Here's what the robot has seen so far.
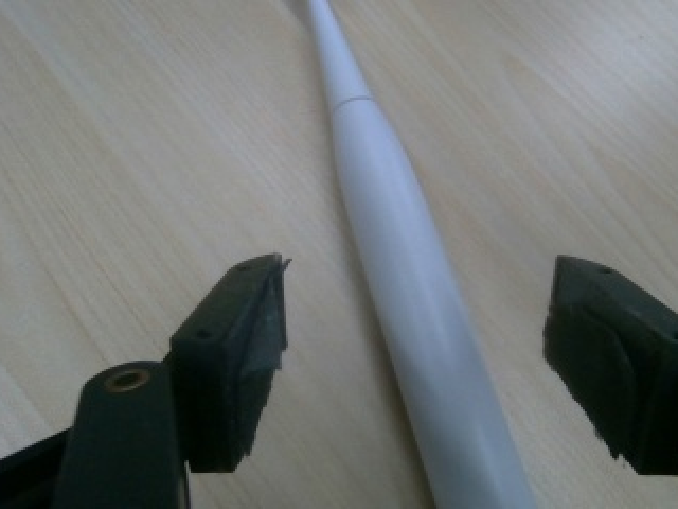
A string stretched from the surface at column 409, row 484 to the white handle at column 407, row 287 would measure 0.06 meters.
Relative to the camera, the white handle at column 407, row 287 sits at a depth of 0.13 meters.
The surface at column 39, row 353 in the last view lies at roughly 0.14 meters from the camera.
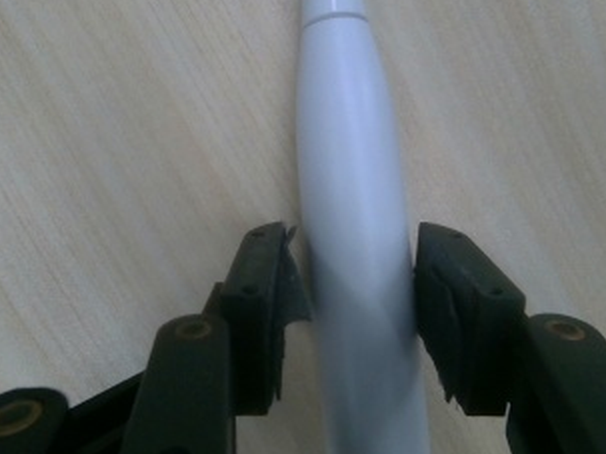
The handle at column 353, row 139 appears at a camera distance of 0.09 meters.
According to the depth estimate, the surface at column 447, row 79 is 0.12 meters from the camera.
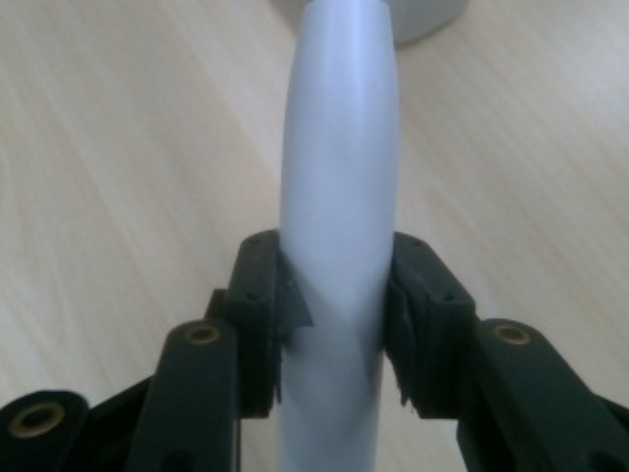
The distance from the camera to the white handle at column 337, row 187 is 0.08 meters.
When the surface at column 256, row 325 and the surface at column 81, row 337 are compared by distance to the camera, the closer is the surface at column 256, row 325.
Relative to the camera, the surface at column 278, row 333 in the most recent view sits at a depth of 0.08 meters.
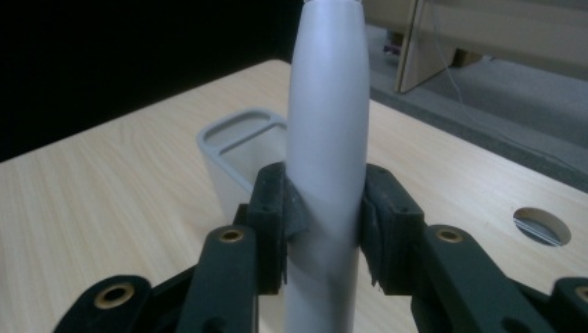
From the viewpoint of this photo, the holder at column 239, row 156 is 0.27 meters away.
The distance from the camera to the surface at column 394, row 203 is 0.08 meters.
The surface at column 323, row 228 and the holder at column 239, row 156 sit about 0.19 meters from each other.
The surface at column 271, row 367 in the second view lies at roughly 0.07 meters from the camera.
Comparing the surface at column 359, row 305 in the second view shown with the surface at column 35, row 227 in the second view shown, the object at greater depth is the surface at column 35, row 227 in the second view shown.
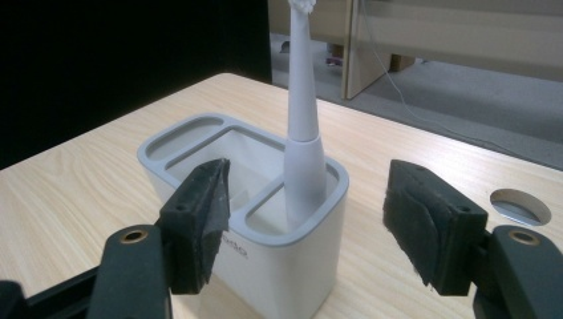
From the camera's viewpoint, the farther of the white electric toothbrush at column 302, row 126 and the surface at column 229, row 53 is the surface at column 229, row 53.
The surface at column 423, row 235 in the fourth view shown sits 0.07 meters from the camera.
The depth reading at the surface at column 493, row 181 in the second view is 0.12 meters.
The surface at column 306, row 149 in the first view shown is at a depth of 0.17 meters.
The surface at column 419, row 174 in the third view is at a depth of 0.23 meters.
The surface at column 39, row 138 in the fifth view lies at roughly 0.76 meters from the camera.
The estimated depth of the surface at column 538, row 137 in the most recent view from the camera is 1.39 meters.
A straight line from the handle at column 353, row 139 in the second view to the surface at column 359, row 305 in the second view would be 0.03 meters long.
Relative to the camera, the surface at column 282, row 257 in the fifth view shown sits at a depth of 0.15 meters.
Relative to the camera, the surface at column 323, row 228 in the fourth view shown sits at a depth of 0.09 meters.
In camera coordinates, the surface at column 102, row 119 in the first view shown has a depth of 0.16 meters.
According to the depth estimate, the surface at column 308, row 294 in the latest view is 0.19 meters from the camera.
